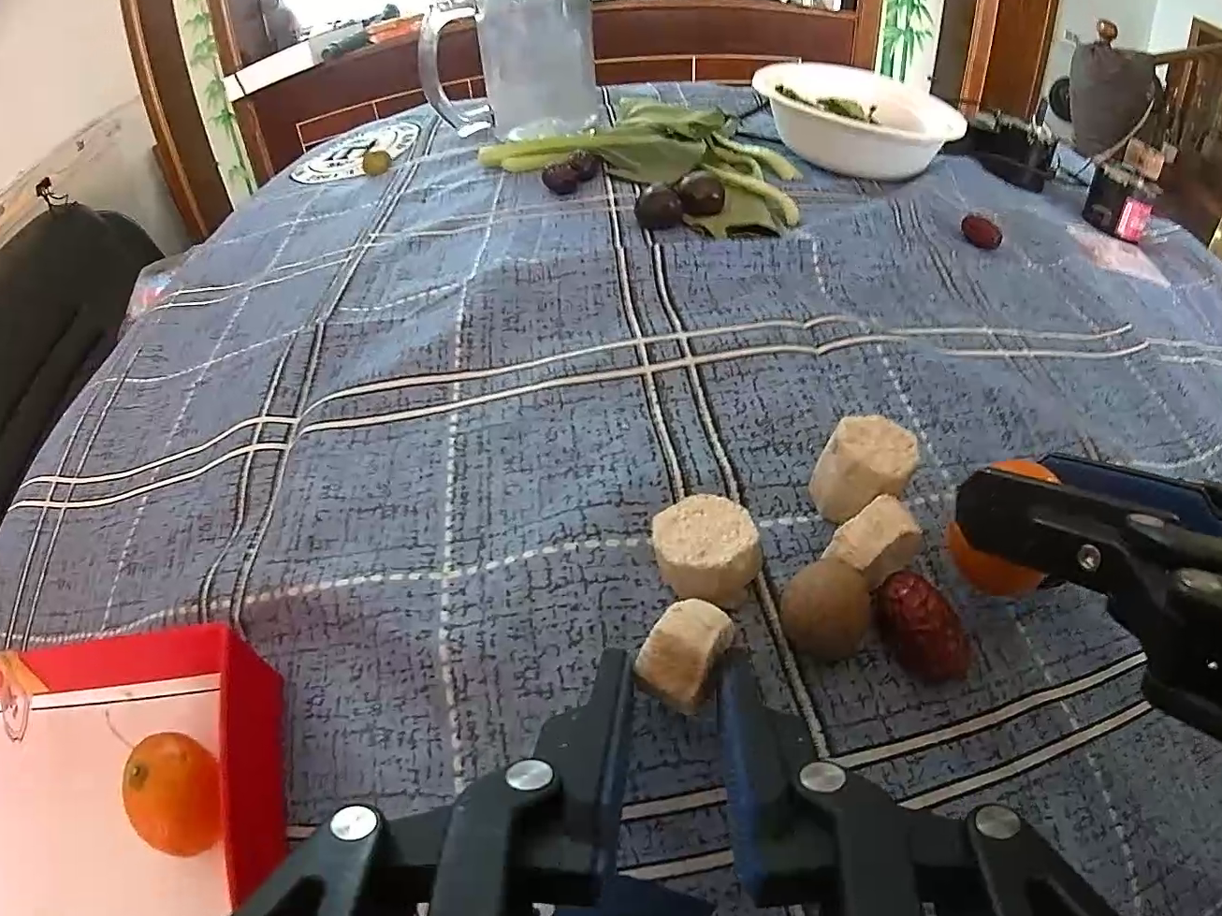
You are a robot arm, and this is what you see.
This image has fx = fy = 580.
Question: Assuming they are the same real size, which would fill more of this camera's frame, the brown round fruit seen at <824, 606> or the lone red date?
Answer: The brown round fruit

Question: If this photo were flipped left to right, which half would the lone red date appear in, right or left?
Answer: Left

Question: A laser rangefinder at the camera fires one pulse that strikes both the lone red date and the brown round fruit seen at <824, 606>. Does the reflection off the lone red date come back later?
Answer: Yes

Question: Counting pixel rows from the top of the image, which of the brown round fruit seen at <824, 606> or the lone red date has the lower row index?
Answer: The lone red date

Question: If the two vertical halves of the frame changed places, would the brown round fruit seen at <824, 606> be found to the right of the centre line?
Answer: No

